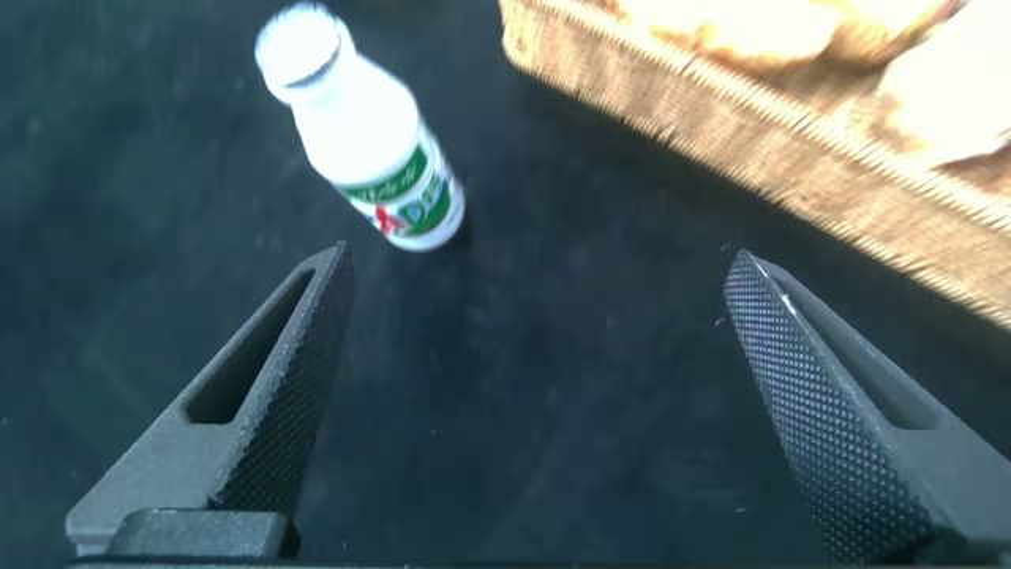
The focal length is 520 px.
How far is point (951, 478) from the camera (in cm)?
7.0
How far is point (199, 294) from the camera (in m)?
0.320
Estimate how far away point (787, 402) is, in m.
0.100
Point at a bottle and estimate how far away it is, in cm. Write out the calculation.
Location: (364, 146)
Edges: (317, 172), (405, 83)
Span in the image = sqrt((405 - 317)^2 + (172 - 83)^2) = 125 px
Physical span: about 5.3 cm
Distance from the camera = focal length * physical span / span in the image = 520 * 5.3 / 125 = 22.0 cm
